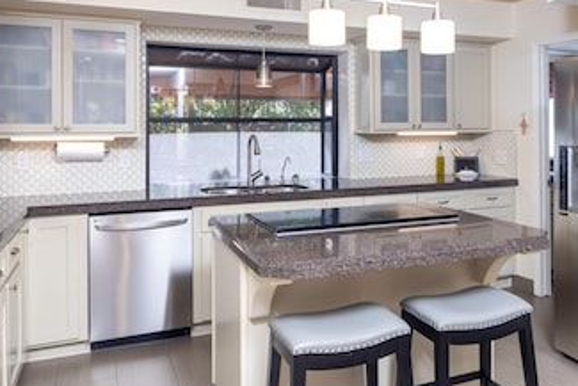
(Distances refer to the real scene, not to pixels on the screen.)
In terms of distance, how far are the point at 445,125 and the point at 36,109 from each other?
121 inches

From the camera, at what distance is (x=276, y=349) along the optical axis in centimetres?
214

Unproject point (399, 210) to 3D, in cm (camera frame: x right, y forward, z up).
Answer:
(52, 278, -8)

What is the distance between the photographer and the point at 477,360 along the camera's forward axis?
270 cm

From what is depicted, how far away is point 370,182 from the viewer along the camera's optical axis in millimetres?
4803

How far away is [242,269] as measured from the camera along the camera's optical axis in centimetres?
228

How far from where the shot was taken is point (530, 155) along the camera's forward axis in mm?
4824

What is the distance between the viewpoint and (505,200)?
16.2ft

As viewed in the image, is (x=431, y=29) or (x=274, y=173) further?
(x=274, y=173)

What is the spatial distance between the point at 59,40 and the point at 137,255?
1.44 metres

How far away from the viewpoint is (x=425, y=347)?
8.39 ft

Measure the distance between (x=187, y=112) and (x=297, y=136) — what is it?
3.02 feet

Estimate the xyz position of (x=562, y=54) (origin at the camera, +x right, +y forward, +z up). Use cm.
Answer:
(230, 491, 116)

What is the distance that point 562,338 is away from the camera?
3379mm

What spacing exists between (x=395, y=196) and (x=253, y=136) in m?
1.23

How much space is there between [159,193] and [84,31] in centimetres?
113

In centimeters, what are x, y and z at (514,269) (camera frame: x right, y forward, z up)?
(197, 507, -67)

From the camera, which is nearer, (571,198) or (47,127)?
(571,198)

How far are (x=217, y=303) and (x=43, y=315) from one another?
4.91 ft

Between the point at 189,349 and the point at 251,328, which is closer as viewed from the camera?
the point at 251,328

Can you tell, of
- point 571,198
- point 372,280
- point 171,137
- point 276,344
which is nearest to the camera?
point 276,344

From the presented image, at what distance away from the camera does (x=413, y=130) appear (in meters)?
4.95

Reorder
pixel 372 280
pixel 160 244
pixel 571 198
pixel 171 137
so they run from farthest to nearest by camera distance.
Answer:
pixel 171 137 → pixel 160 244 → pixel 571 198 → pixel 372 280
